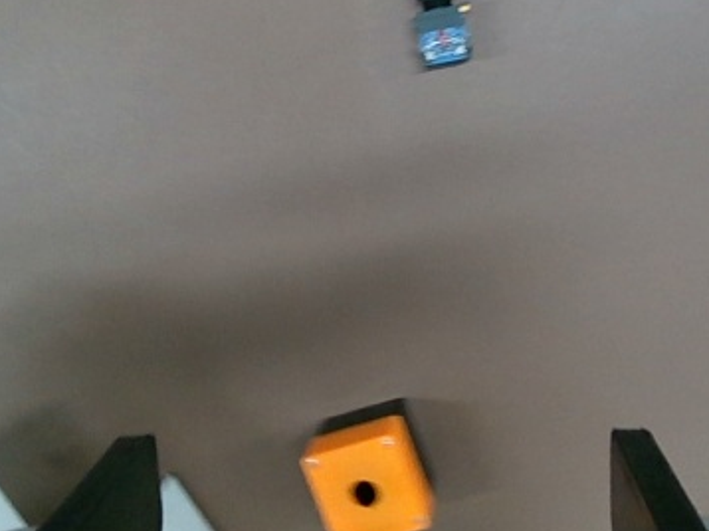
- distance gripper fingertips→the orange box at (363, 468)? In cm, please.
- 43.1 cm
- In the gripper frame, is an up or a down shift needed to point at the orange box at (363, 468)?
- down
